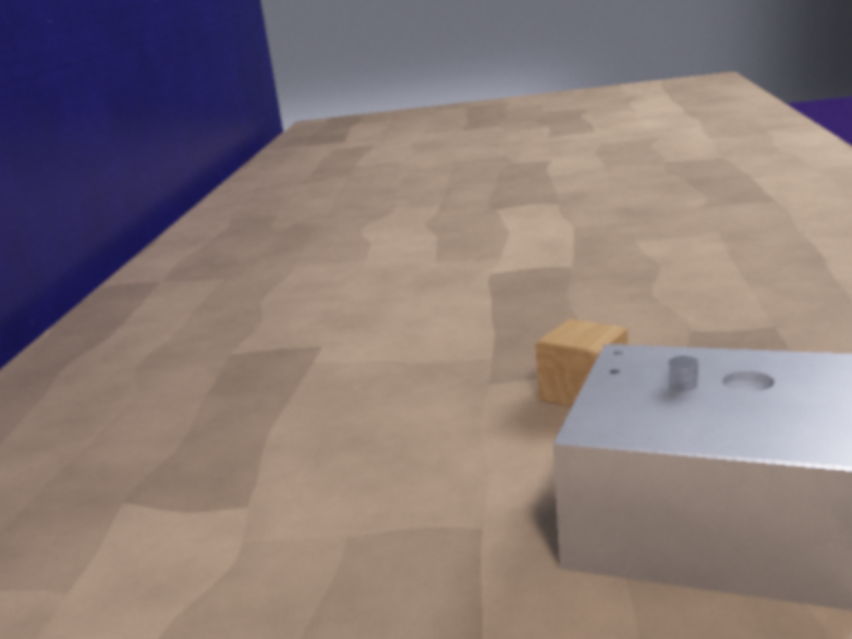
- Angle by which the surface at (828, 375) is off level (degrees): 0 deg
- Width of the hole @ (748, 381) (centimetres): 1.9 centimetres
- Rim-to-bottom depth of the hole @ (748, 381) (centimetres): 0.4 centimetres
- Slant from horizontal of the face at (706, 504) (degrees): 90 deg
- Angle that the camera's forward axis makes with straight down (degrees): 69 deg
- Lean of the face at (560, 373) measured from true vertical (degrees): 0 deg
